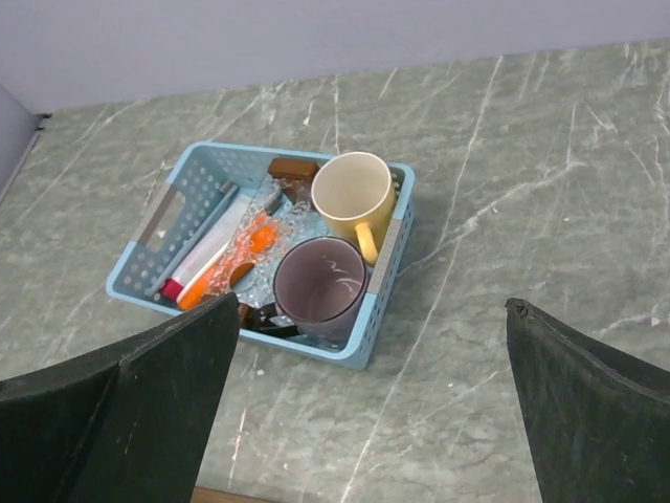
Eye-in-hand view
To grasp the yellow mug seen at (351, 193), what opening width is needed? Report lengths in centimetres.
about 9.0 centimetres
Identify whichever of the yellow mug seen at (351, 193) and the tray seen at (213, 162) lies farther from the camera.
the tray
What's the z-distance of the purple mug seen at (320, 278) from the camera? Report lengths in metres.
about 0.462 metres
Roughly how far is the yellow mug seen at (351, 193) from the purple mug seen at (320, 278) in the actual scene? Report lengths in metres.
about 0.094 metres
